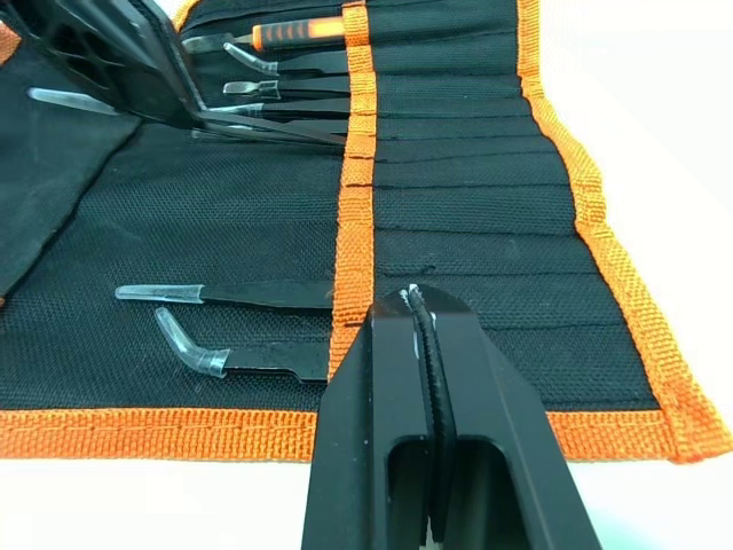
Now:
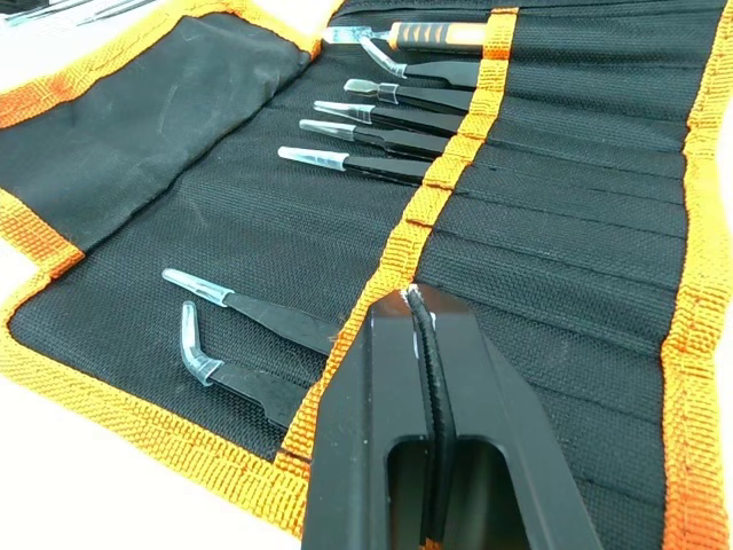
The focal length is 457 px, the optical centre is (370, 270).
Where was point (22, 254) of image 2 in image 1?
out of view
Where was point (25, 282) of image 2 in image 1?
out of view
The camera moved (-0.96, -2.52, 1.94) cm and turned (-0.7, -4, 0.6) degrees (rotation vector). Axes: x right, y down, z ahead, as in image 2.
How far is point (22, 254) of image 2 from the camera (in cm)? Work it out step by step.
Match in image 1: out of view, so can't triangulate
Estimated depth ≈ 13.0 cm
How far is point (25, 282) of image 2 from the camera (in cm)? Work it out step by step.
Match in image 1: out of view, so can't triangulate
Estimated depth ≈ 12.5 cm
